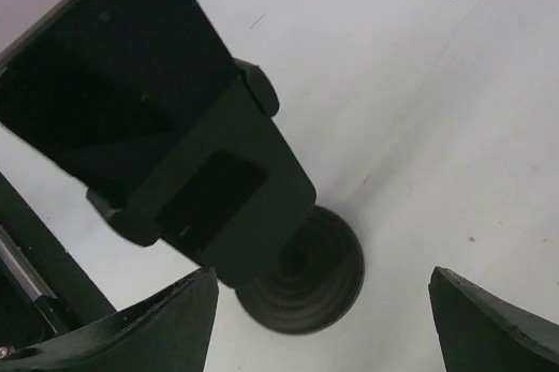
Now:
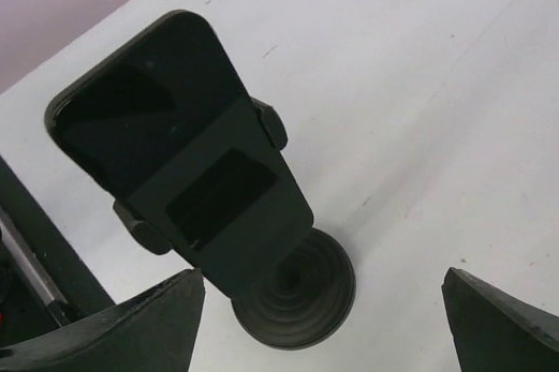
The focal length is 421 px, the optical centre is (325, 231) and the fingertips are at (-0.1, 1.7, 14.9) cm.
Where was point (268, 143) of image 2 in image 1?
[257, 109]
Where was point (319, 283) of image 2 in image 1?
[325, 264]
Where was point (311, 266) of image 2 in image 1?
[317, 246]
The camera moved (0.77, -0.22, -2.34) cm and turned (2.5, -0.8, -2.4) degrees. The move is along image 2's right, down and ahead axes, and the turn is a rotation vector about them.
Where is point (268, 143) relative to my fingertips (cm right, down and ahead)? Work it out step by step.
Same point in image 1: (257, 109)
Lens distortion: small
Without the rotation = (257, 109) rotated by (-2.5, 0.8, 2.4) degrees = (268, 126)
Shift in y = 126 - 143 = -17 px
Pixels from centre = 126 - 231 = -105 px
Depth = (focal length * move down - pixels from centre * move ahead) / shift = (421 * (-0.22) - (-105) * (-2.34)) / (-17) = (-92.62 - 245.7) / (-17) = -338.32 / (-17) = 19.9 cm
Right of the camera = (x - centre x) * depth / focal length = (268 - 325) * 19.9 / 421 = -2.7 cm
Down from the camera = (y - centre y) * depth / focal length = (143 - 231) * 19.9 / 421 = -4.2 cm
From the fingertips = (right, down, depth) - fingertips = (-2.7, -4.2, 19.9) - (-0.1, 1.7, 14.9) = (-2.6, -5.9, 5.0) cm
If I closed now, would that point be between the fingertips? no
